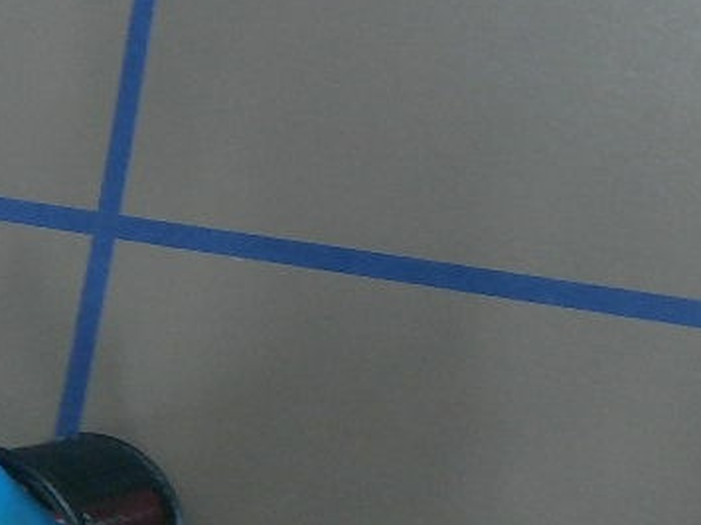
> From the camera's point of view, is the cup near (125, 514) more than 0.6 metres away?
No
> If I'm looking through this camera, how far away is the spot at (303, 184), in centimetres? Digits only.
36.2
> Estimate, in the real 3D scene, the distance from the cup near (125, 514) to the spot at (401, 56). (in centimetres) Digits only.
20.0
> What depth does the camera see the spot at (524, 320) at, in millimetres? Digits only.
346
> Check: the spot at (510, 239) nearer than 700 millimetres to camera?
Yes
